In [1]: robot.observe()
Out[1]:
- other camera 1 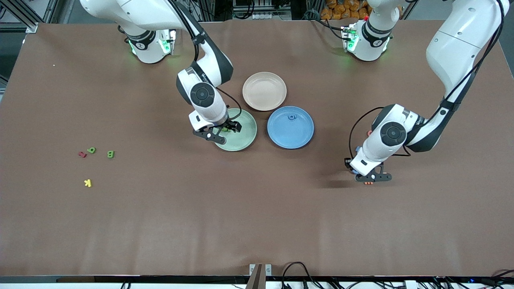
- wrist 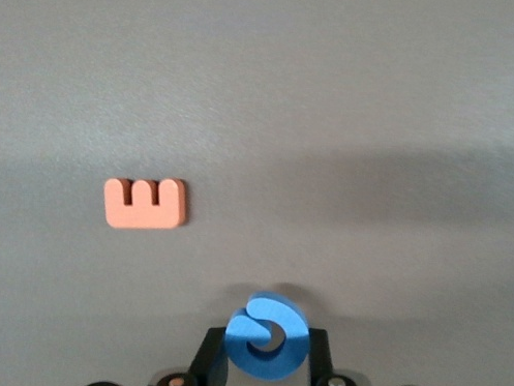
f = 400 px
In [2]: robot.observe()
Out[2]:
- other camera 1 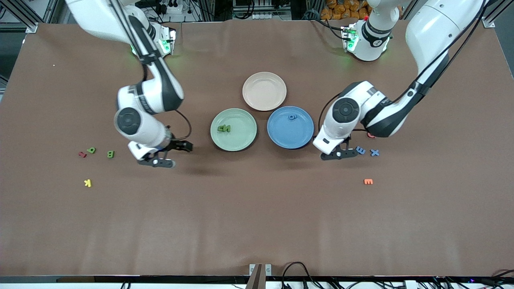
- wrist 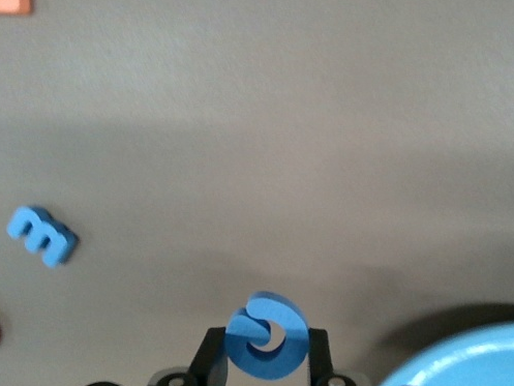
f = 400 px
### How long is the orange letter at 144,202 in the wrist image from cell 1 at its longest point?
~3.4 cm

